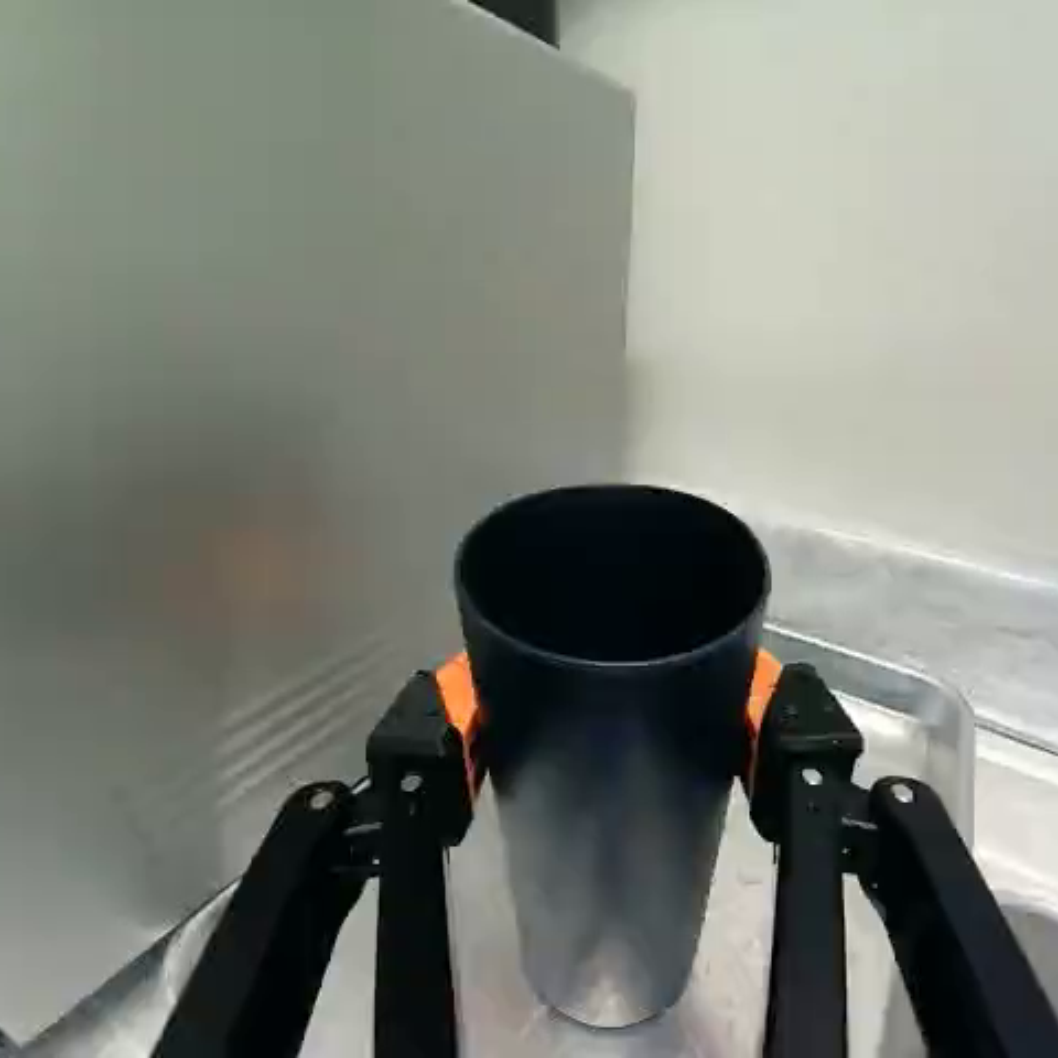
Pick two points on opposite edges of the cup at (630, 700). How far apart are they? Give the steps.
True size ≈ 17.4 cm
Opposite edges: (597, 485), (677, 997)
Apparent size = √((677 - 597)² + (997 - 485)²) = 518 px
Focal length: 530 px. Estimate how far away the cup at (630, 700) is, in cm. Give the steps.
Depth = focal length × true size / apparent size = 530 × 17.4 / 518 = 17.8 cm
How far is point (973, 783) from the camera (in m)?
0.263
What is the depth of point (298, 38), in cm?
14.2
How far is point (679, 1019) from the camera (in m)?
0.184
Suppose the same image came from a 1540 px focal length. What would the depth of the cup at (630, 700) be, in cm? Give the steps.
Depth = focal length × true size / apparent size = 1540 × 17.4 / 518 = 51.7 cm
